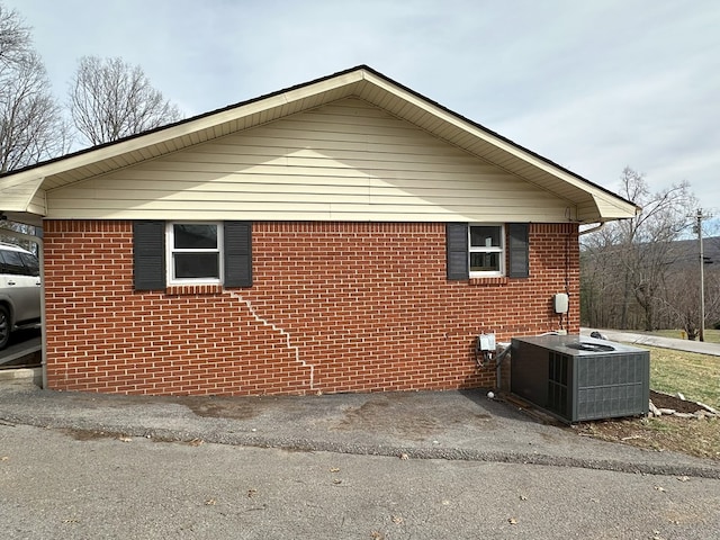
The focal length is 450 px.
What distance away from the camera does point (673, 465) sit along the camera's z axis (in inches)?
180

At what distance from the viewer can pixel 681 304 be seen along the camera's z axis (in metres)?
36.3

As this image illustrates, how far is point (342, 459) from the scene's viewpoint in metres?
4.52

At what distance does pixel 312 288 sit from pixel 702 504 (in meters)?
5.09

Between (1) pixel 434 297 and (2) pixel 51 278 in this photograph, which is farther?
(1) pixel 434 297

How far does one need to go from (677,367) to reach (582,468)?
8.51 metres

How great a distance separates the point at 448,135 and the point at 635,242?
4030 centimetres

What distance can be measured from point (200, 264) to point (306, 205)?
1798 mm

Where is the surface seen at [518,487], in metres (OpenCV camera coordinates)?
(1.43, 1.97, 4.04)

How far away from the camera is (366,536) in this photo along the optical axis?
3.19 m

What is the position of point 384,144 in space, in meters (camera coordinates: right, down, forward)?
(0.39, -2.01, 7.14)

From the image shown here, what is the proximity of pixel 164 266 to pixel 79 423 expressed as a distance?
225 cm

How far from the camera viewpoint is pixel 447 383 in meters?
7.44

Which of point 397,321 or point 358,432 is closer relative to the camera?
point 358,432

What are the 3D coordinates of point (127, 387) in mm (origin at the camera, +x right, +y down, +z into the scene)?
(-3261, 1650, 6262)

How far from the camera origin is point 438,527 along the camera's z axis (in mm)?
3340

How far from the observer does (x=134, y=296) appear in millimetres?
6270

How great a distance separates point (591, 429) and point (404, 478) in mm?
2899

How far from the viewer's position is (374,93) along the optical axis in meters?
6.85

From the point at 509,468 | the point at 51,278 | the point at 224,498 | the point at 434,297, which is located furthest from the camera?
the point at 434,297

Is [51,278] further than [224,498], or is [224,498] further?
[51,278]

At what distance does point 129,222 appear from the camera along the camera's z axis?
622cm

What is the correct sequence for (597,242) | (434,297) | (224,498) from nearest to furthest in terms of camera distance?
(224,498) → (434,297) → (597,242)
